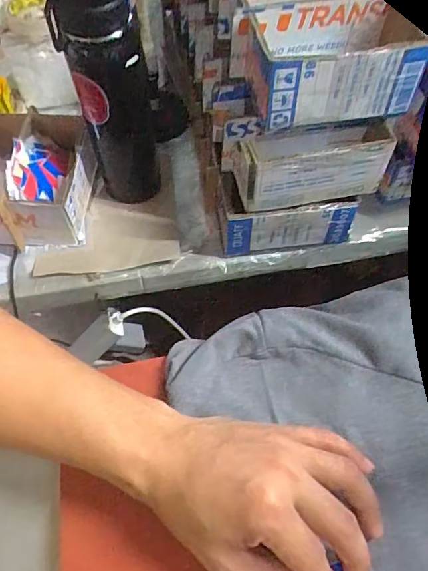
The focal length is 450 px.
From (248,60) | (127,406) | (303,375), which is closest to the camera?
(127,406)

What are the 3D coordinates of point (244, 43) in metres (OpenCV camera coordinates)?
(0.030, -0.243, 0.449)

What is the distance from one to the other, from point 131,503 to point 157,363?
98 millimetres

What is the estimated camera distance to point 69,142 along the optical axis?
1.941 ft

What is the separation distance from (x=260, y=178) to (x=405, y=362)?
225 millimetres

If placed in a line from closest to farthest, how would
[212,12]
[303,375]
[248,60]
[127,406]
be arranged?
1. [127,406]
2. [303,375]
3. [248,60]
4. [212,12]

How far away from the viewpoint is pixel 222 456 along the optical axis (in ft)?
0.836

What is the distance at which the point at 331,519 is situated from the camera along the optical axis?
0.247 meters

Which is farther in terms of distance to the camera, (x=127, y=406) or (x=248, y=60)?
(x=248, y=60)

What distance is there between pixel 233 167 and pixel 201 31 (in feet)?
0.660

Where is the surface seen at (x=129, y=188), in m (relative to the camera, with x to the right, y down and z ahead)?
(-0.119, -0.137, 0.634)

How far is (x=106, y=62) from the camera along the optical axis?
459 millimetres

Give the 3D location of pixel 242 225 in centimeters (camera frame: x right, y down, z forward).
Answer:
(3.2, -6.7, 50.4)

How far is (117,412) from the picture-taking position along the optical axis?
268 millimetres

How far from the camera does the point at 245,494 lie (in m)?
0.235

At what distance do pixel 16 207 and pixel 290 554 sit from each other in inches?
17.97

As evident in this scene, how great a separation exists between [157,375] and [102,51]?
320 mm

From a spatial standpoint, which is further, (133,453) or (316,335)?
(316,335)

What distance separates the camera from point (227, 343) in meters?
0.342

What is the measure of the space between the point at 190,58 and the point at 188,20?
51 millimetres

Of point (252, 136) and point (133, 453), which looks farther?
point (252, 136)

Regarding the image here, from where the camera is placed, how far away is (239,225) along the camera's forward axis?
504 millimetres

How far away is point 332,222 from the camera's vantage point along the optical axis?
1.710 feet
